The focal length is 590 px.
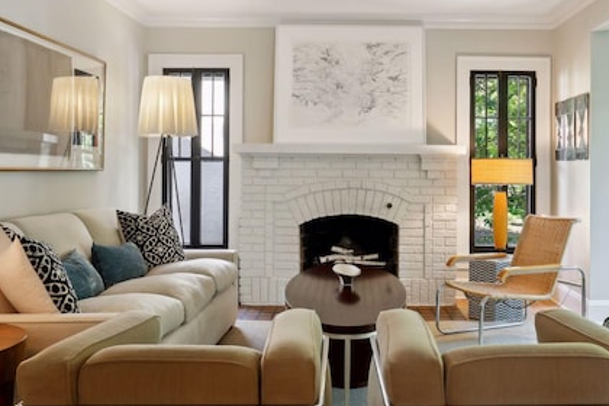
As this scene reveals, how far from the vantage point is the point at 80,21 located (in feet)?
14.6

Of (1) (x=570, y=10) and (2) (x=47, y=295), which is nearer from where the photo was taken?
(2) (x=47, y=295)

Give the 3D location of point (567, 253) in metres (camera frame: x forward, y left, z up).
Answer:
(5.18, -2.36, -0.45)

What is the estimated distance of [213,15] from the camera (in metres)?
5.62

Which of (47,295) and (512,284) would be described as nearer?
(47,295)

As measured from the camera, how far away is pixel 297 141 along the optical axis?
18.1 ft

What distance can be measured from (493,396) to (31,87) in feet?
11.0

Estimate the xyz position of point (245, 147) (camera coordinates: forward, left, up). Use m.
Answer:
(5.41, 0.53, 0.51)

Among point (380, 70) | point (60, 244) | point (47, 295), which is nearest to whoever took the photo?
point (47, 295)

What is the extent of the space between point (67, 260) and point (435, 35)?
389cm

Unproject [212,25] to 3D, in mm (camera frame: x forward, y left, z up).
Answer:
(5730, 890, 1728)

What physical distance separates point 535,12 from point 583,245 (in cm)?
219

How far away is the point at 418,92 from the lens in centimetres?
544

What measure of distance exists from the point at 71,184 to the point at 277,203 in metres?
1.86

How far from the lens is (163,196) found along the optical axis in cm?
586

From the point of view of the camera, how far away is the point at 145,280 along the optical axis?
3.65m

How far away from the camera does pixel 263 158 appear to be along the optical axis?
553 centimetres

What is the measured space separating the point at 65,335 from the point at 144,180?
348cm

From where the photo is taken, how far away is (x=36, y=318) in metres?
2.56

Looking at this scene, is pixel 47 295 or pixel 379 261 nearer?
pixel 47 295

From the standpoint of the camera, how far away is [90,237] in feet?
13.3

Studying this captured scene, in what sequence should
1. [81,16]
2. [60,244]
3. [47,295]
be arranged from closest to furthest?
1. [47,295]
2. [60,244]
3. [81,16]

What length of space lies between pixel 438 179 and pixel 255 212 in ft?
5.71
